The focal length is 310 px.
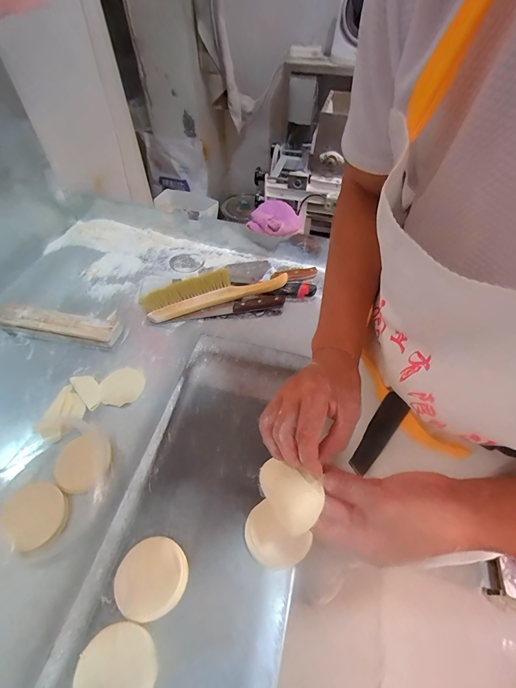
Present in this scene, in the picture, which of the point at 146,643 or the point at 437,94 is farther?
the point at 146,643

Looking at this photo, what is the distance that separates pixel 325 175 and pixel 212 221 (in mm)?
790

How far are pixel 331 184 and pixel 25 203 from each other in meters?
1.213

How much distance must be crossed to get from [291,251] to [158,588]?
2.615ft

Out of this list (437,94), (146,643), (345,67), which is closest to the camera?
(437,94)

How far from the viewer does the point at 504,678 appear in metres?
0.970

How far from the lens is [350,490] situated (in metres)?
0.313

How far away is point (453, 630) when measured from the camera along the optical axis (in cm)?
105.1

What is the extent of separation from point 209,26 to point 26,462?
79.09 inches

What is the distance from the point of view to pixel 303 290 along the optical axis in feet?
2.557

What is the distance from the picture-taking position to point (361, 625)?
1.064 m

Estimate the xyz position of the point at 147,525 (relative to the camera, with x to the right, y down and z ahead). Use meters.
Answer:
(-0.162, 0.266, 0.455)

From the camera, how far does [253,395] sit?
59.5 cm

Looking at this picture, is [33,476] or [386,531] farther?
[33,476]

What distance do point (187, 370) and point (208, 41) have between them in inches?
71.87

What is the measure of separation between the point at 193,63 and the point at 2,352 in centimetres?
189.5

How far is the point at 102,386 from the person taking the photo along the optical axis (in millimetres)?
613

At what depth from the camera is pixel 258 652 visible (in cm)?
37.9

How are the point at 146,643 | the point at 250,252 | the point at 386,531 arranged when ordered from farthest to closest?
the point at 250,252
the point at 146,643
the point at 386,531

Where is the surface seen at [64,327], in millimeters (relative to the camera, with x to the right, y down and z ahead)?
(-419, -35, 671)

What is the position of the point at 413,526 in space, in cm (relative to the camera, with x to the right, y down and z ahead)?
(13.4, 15.7, 26.7)

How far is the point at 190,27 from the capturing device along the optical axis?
1513 mm

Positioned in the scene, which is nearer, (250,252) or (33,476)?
(33,476)
